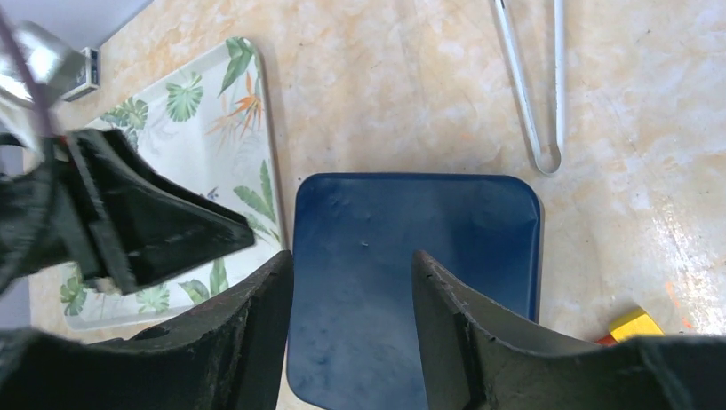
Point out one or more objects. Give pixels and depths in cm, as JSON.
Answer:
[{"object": "lid", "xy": [368, 282], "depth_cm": 28.6}]

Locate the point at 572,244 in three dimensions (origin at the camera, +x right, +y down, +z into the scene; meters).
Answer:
(0.154, 0.029, 0.281)

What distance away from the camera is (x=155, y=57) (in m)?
0.548

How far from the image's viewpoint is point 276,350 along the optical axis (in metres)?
0.115

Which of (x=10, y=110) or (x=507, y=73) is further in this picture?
(x=507, y=73)

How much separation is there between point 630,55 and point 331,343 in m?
0.307

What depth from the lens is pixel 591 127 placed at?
11.05 inches

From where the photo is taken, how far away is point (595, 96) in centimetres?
28.1

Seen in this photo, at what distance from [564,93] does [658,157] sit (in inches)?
3.06

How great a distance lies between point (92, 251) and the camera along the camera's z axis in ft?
0.729

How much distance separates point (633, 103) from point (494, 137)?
0.096m

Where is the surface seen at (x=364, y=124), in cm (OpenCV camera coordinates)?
(0.2, -7.8, 37.3)

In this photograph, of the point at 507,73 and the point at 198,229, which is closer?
the point at 198,229

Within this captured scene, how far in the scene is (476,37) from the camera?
0.326 meters

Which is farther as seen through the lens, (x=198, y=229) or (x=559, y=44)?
(x=559, y=44)

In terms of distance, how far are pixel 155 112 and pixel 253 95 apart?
0.601 feet

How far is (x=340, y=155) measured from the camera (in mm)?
384

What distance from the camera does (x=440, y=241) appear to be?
0.861 feet
